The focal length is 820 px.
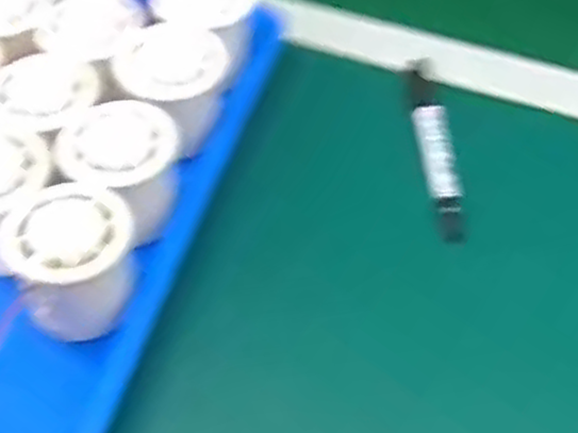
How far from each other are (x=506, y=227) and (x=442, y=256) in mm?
45

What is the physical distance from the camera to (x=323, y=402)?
0.493 m

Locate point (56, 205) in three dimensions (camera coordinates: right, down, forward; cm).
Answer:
(-10.7, -0.5, 37.3)

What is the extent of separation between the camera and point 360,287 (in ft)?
1.600

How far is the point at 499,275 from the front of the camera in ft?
1.685

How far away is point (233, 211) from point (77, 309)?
0.095 meters

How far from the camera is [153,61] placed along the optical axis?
0.443 m

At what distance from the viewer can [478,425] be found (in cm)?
51.8

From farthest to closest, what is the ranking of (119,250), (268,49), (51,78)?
(268,49), (51,78), (119,250)

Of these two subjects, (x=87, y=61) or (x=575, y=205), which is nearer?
(x=87, y=61)

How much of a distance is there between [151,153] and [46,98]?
66mm

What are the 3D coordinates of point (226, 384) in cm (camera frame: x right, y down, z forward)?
(-3.5, 9.5, 45.9)

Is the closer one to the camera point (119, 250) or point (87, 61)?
point (119, 250)

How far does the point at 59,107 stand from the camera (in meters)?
0.412

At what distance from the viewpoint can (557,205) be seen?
51.0 centimetres

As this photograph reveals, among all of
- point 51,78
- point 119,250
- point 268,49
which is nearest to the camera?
point 119,250

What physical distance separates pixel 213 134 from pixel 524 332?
0.233m

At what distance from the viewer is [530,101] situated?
1.653 ft

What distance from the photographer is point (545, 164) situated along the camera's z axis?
505 millimetres

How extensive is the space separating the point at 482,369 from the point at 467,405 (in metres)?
0.025

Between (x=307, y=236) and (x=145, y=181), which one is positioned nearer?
(x=145, y=181)

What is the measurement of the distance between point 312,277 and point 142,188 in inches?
4.86

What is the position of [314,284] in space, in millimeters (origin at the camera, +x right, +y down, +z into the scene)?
(15, 39, 472)
